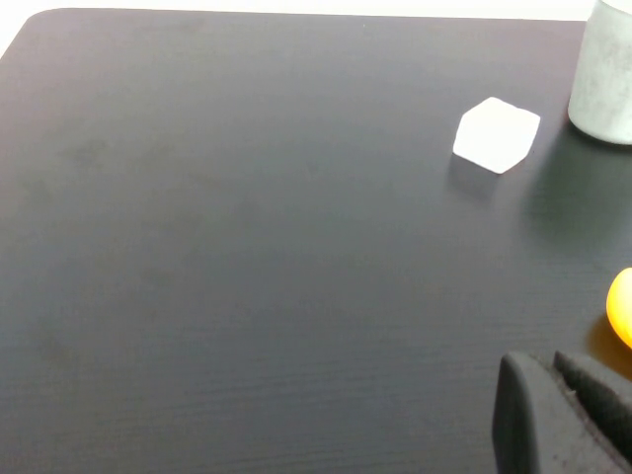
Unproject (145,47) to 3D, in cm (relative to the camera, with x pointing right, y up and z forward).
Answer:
(-13.9, 15.7, 48.7)

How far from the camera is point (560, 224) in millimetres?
334

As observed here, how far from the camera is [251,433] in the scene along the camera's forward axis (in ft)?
0.721

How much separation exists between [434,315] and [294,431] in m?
0.087

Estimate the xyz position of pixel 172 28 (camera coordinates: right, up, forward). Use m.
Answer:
(-0.126, 0.186, 0.524)

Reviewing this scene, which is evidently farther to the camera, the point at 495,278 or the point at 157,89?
the point at 157,89

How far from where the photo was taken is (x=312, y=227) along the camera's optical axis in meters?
0.317

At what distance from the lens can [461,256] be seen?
30.6 cm

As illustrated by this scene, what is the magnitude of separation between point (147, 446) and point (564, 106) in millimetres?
384

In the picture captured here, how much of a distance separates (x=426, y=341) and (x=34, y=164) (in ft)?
0.795

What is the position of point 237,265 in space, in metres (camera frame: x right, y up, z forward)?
(-0.039, -0.011, 0.290)

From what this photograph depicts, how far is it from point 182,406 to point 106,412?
27 mm

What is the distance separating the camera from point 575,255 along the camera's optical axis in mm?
313

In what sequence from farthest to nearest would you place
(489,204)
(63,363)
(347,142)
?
(347,142) → (489,204) → (63,363)

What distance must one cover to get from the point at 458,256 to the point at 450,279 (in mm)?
20

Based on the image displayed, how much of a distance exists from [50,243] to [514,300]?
224 millimetres

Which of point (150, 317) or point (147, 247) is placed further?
point (147, 247)

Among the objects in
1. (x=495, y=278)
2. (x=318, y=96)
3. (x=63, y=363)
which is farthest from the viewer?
(x=318, y=96)

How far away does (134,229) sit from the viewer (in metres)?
0.306

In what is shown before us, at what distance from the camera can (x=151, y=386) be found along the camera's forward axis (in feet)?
0.763

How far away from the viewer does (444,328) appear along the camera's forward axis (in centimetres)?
26.6

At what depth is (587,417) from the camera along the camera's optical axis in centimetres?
8.9

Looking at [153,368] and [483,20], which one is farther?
[483,20]
